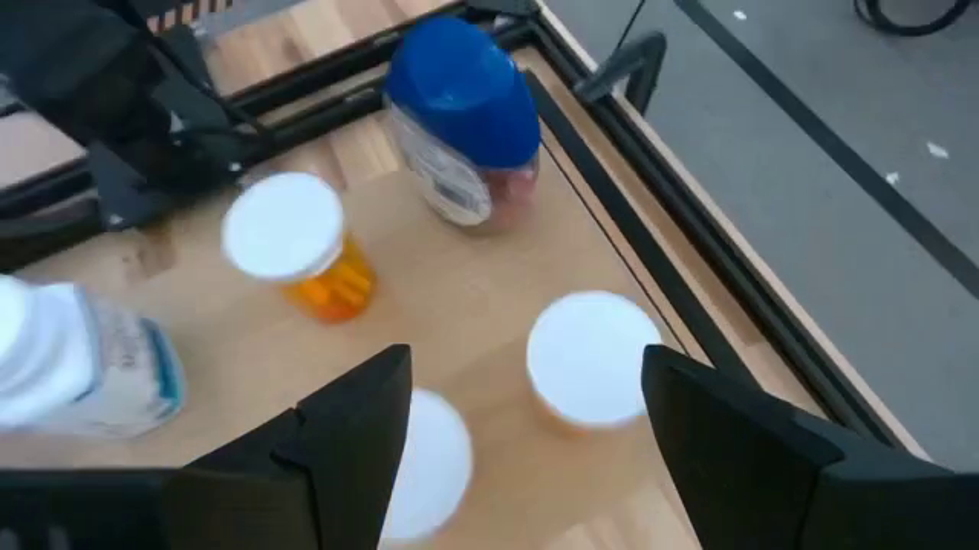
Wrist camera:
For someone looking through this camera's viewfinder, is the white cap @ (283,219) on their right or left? left
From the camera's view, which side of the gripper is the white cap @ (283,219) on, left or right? left
